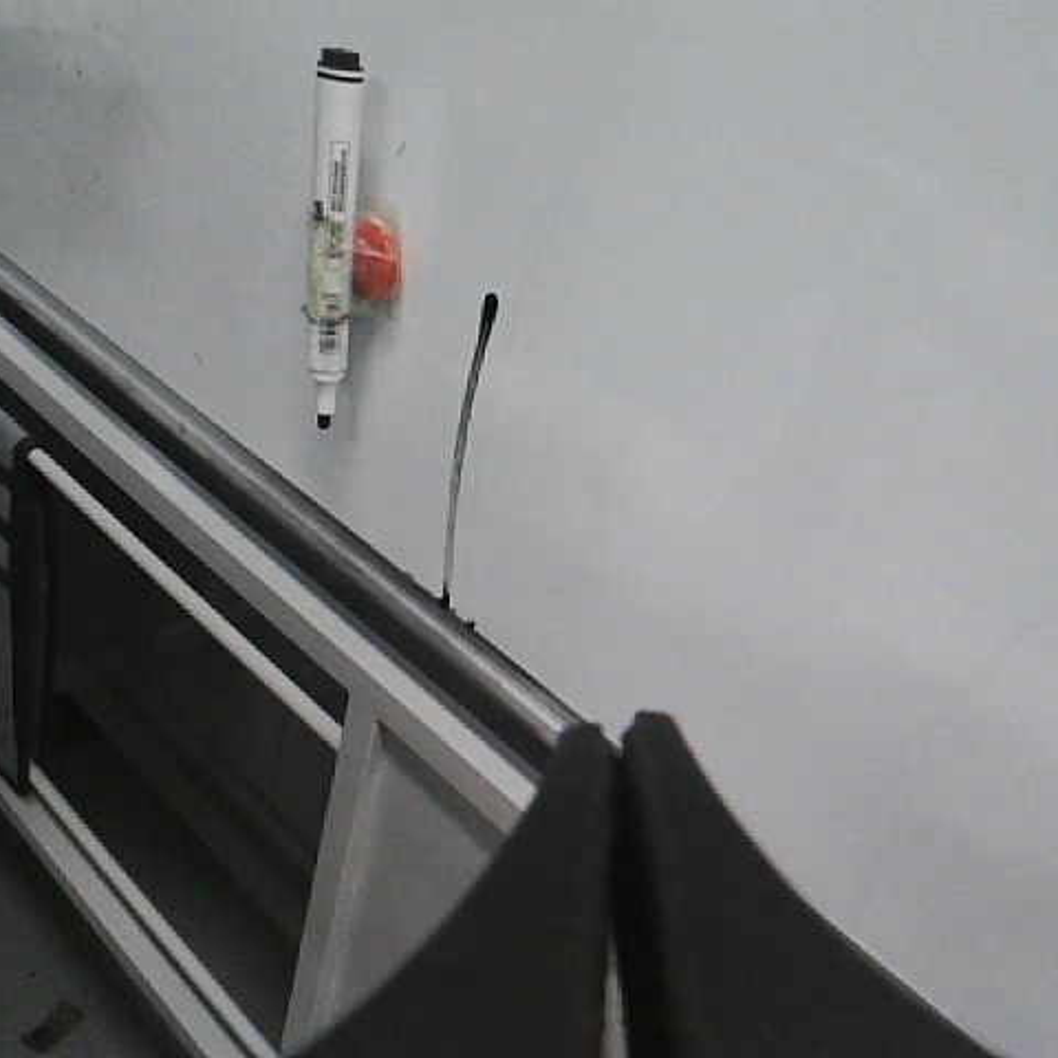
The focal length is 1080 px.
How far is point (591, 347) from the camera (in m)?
0.348
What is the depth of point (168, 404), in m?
0.512
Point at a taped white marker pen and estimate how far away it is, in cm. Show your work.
Pixel: (340, 67)
Endpoints: (323, 428), (341, 50)
Apparent size = √((341 - 323)² + (428 - 50)²) = 378 px
True size ≈ 13.6 cm
Distance = focal length · true size / apparent size = 1080 · 13.6 / 378 = 38.9 cm
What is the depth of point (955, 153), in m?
0.263
